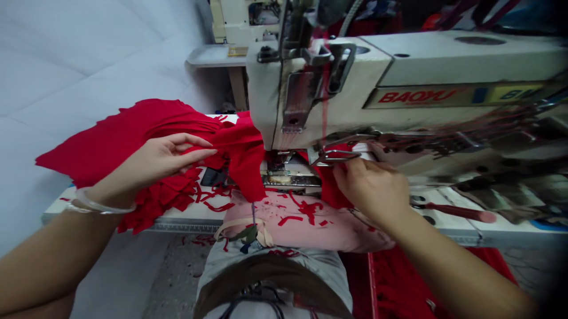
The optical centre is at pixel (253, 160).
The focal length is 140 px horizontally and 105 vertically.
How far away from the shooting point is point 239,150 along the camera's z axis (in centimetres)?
27.5

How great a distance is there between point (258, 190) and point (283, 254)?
1.121 feet

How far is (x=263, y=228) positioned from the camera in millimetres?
284

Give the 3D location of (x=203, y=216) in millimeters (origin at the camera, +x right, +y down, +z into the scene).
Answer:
(-113, 167, 312)

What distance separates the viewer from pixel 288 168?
27.2 centimetres

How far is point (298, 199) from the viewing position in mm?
312

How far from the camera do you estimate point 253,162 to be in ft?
0.841

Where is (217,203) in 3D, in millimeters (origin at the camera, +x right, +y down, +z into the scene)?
(-87, 133, 326)

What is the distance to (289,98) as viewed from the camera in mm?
103

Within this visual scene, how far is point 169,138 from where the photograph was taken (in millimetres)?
197

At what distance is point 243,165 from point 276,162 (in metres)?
0.071

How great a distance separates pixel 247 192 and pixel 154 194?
0.213 metres

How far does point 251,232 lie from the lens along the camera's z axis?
281 millimetres

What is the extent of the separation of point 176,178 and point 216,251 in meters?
0.315

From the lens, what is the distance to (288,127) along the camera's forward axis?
13.1 cm

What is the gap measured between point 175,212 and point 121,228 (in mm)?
124

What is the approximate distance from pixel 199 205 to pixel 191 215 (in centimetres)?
3.2

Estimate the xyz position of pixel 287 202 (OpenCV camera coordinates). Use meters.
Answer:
(0.075, 0.124, 0.312)
